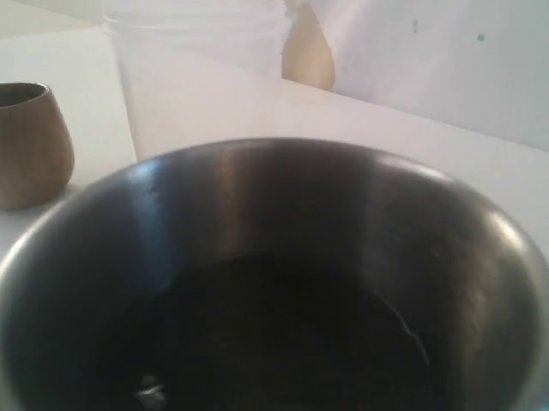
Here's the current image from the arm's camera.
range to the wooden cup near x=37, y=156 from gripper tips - 9.5 inches
